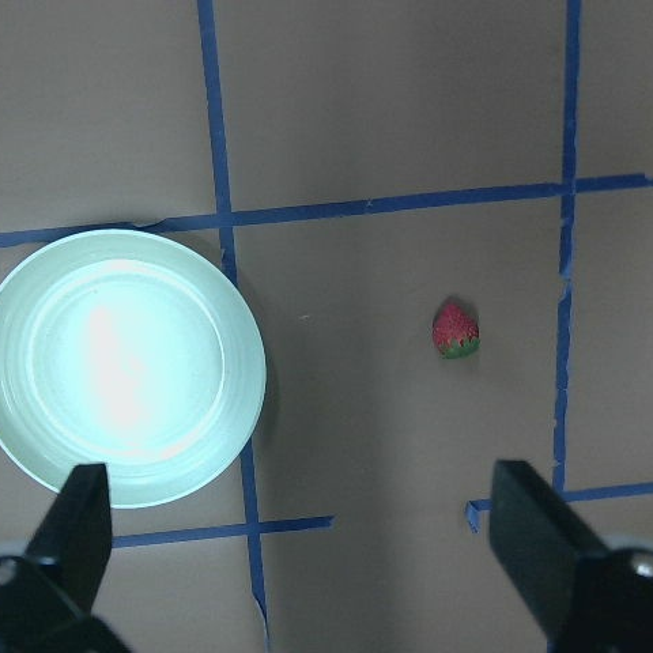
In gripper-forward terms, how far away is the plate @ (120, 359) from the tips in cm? In the pointing direction, the distance still to close between the jaws and the plate @ (120, 359) is 28.9 cm.
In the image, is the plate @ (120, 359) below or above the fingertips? The plate @ (120, 359) appears above the fingertips in the image.
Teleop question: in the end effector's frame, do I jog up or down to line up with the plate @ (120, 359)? To aim directly at the plate @ (120, 359), the end effector must shift, in its own frame, down.
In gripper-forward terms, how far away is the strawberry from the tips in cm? In the pointing direction, the distance still to close between the jaws and the strawberry is 28.6 cm.
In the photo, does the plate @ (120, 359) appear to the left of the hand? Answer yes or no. yes
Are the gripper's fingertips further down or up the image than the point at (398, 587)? In the image, the gripper's fingertips appear further up.
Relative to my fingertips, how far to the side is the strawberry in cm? The lateral offset of the strawberry from the gripper fingertips is 12.2 cm right.
